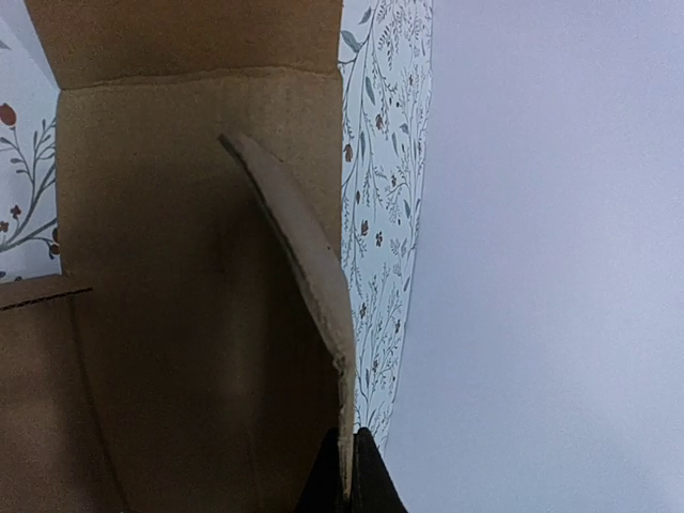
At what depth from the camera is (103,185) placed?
0.321 ft

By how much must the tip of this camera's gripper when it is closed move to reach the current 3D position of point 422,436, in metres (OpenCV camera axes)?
(0.113, 0.211, 0.383)

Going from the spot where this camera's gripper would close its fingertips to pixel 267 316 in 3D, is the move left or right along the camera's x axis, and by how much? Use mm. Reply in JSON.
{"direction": "left", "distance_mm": 24}

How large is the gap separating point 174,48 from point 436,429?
0.523m

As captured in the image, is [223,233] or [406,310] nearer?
[223,233]

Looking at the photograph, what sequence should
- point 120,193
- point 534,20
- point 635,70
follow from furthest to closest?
point 534,20, point 635,70, point 120,193

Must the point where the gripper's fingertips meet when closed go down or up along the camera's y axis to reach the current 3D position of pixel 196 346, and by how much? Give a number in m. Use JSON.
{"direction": "up", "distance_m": 0.023}

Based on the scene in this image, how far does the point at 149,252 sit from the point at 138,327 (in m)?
0.026

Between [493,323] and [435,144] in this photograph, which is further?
[435,144]

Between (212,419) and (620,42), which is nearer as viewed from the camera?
(212,419)

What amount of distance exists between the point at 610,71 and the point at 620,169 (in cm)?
15.0

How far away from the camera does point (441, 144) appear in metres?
0.488

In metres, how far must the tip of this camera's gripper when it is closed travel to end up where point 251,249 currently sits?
0.063

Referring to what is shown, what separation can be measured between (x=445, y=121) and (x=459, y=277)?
0.730ft

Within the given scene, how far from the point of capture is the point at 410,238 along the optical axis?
469mm

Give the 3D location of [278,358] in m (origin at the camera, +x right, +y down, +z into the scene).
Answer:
(-0.020, 0.032, 0.109)

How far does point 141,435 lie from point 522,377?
0.452 metres

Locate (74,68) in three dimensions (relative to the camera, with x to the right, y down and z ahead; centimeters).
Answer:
(-8.6, -5.9, 8.4)

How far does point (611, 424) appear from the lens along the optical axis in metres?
0.359

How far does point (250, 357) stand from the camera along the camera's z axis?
0.367ft

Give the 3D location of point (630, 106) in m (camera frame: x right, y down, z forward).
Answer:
(0.395, -0.205, 0.367)

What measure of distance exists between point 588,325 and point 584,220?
0.135 meters

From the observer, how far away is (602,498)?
0.347 m

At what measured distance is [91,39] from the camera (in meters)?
0.078

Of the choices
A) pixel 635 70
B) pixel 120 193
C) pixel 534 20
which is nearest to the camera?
pixel 120 193

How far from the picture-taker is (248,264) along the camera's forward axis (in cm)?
10.7

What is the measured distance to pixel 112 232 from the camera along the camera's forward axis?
0.328 feet
